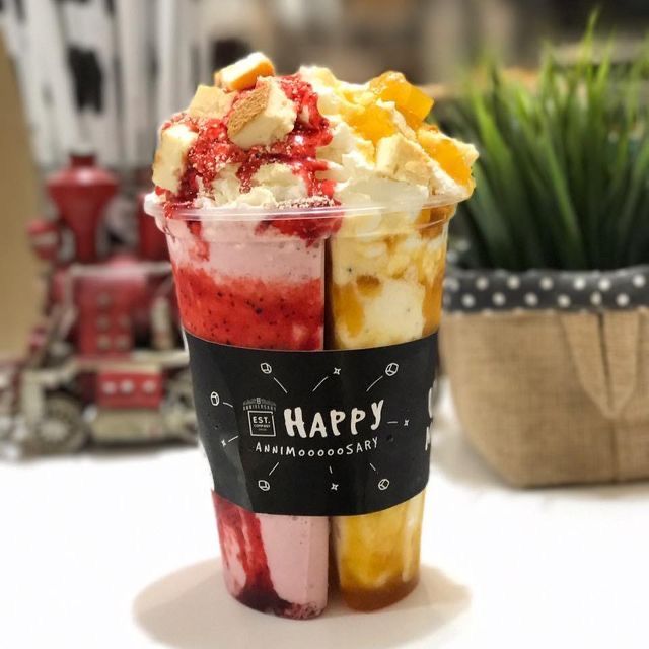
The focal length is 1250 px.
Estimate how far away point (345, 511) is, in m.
0.466
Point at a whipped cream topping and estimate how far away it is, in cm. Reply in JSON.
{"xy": [308, 146], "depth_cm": 44.8}
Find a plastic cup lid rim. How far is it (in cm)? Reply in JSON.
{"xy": [290, 213], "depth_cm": 43.5}
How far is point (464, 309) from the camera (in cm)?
61.0
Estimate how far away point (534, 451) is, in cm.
60.8
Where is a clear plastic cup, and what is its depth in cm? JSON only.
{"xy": [310, 315], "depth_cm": 45.2}
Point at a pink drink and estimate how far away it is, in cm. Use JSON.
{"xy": [259, 317], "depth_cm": 45.2}
